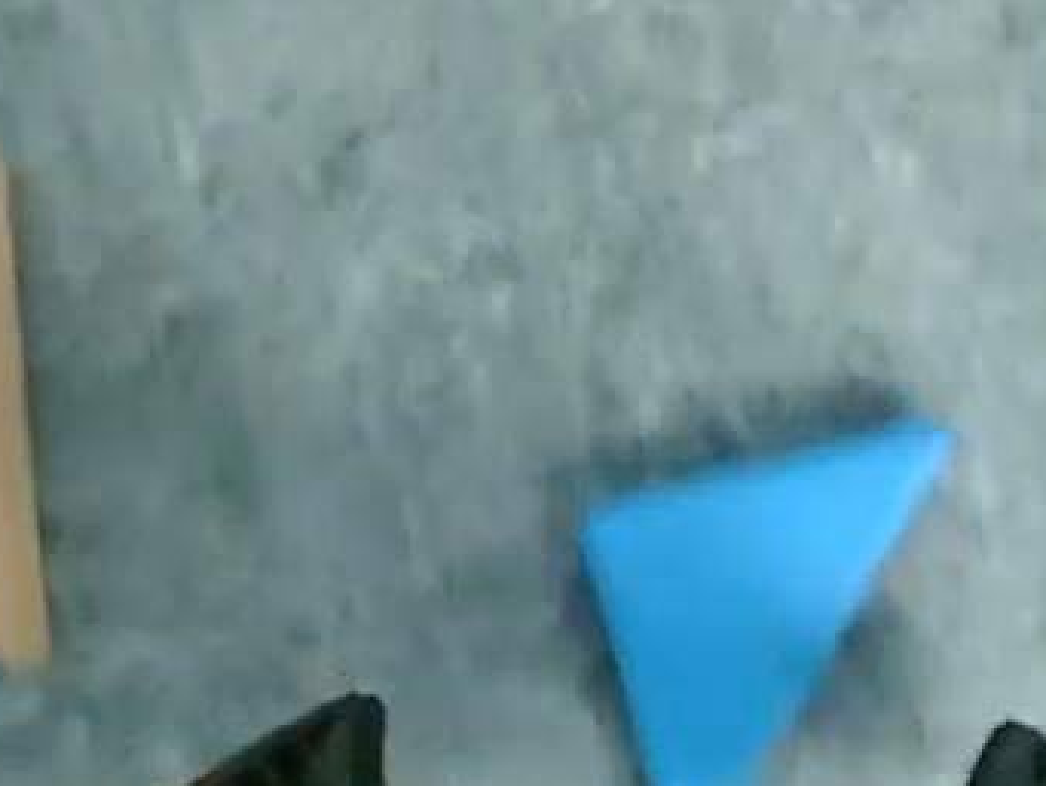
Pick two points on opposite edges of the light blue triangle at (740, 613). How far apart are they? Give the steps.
Real size ≈ 2.5 cm
Edge pixels: (584, 523), (827, 663)
Apparent size = sqrt((827 - 584)^2 + (663 - 523)^2) = 280 px
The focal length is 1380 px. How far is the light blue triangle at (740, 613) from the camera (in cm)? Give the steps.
Distance = focal length * real size / apparent size = 1380 * 2.5 / 280 = 12.3 cm
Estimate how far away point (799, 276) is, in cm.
12.9
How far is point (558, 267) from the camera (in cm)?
13.2
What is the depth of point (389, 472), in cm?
13.6
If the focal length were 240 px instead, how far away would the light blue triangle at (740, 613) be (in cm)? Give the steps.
Distance = focal length * real size / apparent size = 240 * 2.5 / 280 = 2.1 cm
